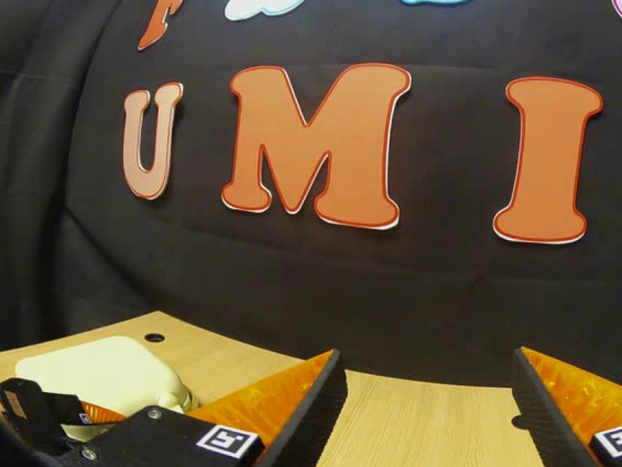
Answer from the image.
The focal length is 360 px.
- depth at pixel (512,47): 41 cm
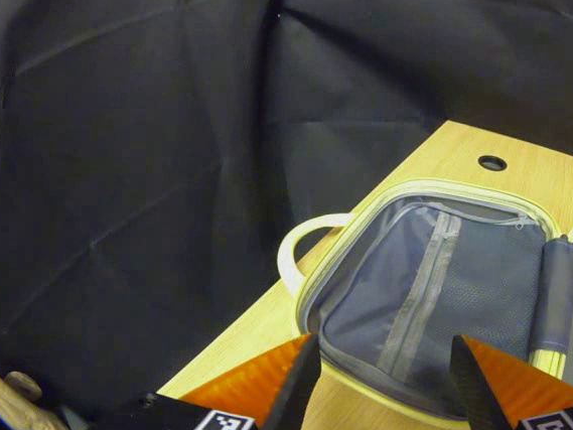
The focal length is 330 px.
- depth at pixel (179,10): 51 cm
